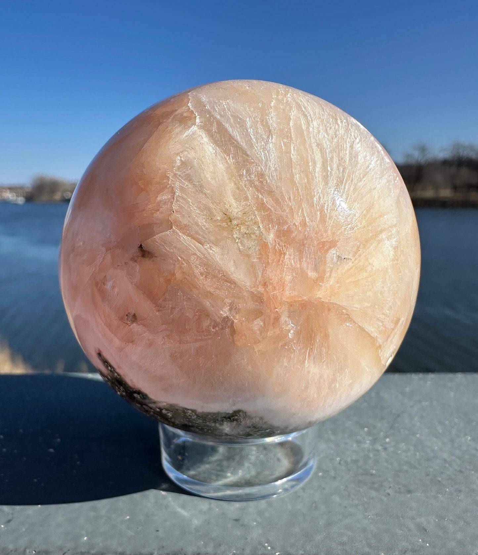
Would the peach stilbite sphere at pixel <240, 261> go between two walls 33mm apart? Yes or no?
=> No.
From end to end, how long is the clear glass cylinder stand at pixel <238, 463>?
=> 31mm.
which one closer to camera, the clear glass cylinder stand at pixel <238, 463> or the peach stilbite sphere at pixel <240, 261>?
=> The peach stilbite sphere.
